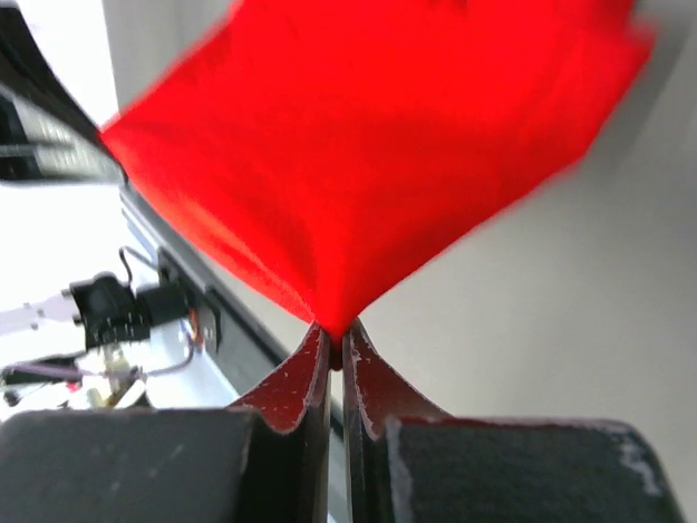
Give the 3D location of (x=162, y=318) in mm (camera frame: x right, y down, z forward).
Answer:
(-259, 79, 606)

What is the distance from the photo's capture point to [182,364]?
30.09 inches

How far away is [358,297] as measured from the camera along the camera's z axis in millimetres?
137

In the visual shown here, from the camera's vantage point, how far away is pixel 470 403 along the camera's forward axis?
275 millimetres

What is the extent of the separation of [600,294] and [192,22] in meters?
0.43

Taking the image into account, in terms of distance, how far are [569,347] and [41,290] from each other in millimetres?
916

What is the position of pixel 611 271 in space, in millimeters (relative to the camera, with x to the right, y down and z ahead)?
(116, 4, 190)

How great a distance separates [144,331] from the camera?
0.58m

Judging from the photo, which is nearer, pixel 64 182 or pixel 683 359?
pixel 683 359

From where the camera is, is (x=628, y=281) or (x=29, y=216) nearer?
(x=628, y=281)

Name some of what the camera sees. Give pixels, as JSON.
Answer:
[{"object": "red cloth", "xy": [361, 162]}]

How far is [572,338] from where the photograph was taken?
0.695 ft

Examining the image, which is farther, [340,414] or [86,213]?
[86,213]

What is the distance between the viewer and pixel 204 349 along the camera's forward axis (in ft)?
2.16

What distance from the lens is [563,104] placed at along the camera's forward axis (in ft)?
0.58

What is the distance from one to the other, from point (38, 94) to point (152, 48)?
31.0cm

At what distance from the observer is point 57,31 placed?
64.1cm

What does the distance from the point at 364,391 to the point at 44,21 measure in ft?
2.59
